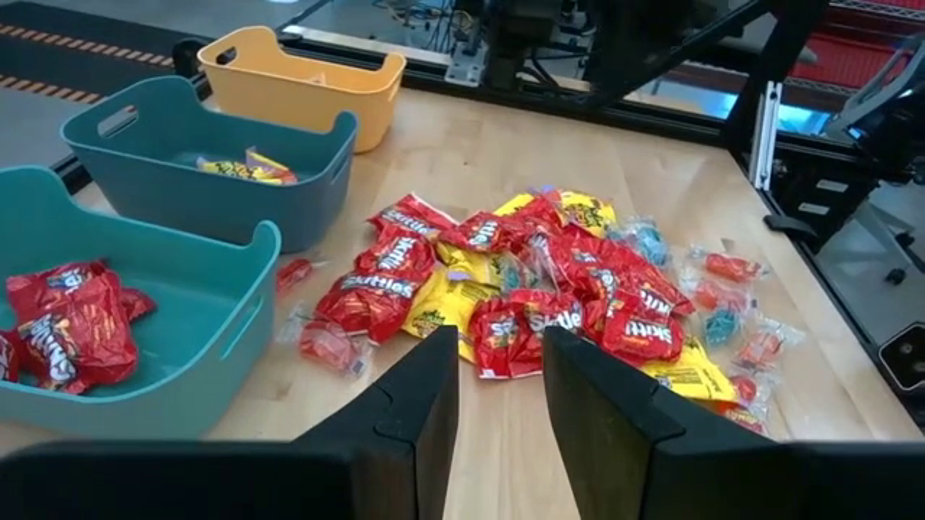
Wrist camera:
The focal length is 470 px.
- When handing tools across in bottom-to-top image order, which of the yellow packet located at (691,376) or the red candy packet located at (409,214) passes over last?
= the red candy packet
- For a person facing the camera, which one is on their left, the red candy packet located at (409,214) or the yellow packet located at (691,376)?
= the yellow packet
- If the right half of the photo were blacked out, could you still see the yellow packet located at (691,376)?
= no
